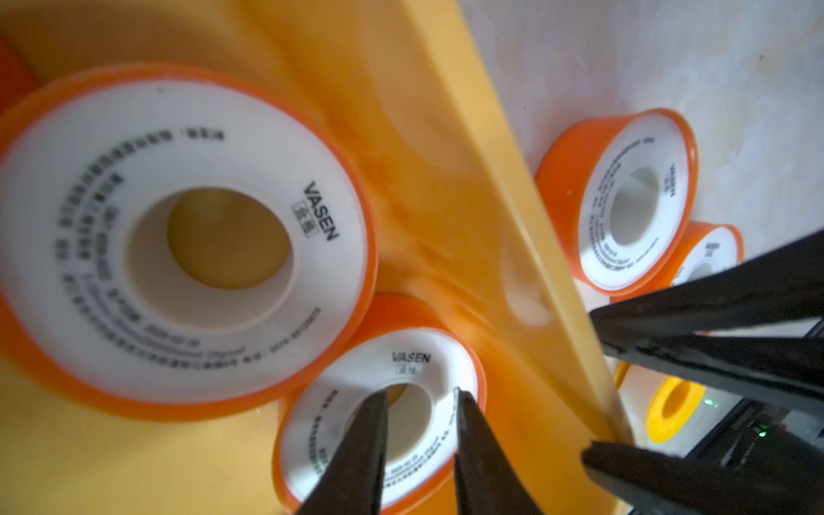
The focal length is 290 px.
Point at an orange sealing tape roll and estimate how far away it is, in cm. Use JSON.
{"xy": [616, 179], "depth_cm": 10.5}
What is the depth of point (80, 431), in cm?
8.0
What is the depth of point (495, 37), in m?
0.095
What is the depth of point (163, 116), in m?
0.053
